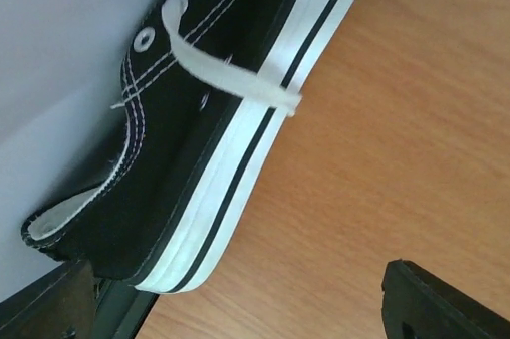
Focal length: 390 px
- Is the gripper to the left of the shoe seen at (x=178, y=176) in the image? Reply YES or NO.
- NO
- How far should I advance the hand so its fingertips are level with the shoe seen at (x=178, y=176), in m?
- 0.060 m
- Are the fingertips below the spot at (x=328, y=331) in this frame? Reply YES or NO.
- NO
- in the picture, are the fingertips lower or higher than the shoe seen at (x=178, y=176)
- lower
